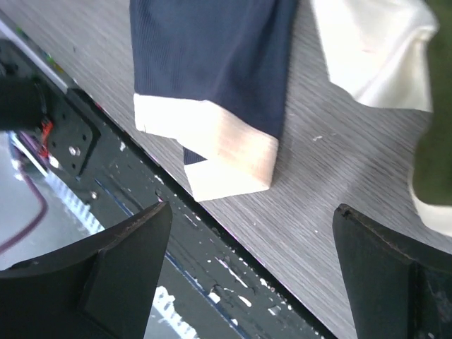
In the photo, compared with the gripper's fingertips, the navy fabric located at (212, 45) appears higher.
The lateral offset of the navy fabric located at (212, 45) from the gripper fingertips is 3.0 centimetres to the left.
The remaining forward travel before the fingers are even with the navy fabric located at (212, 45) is 14.7 centimetres.
